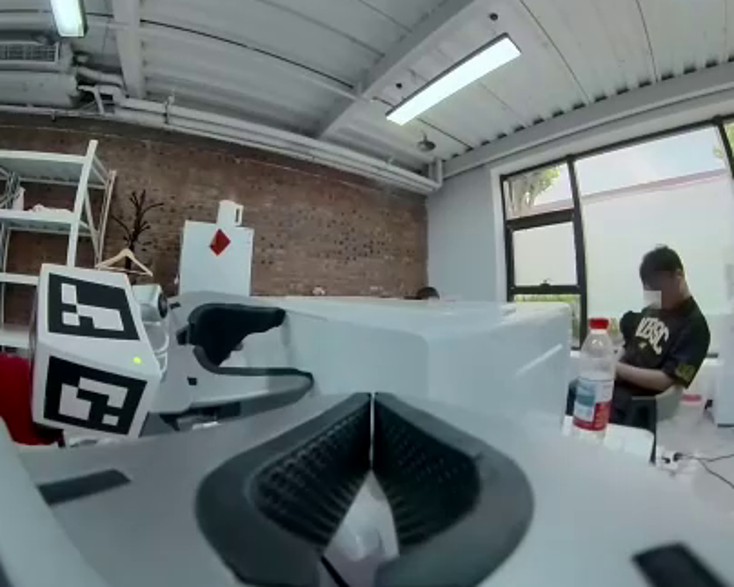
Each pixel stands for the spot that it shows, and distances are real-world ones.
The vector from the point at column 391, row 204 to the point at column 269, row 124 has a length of 182 cm.
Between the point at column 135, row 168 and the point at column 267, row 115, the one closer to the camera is the point at column 135, row 168.
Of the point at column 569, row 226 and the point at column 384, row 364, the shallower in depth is the point at column 384, row 364.
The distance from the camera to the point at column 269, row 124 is 261 cm.
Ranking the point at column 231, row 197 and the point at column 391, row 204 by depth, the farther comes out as the point at column 391, row 204.
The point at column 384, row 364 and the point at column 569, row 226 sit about 333 cm from each other.
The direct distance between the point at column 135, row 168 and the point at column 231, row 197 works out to 97 cm.
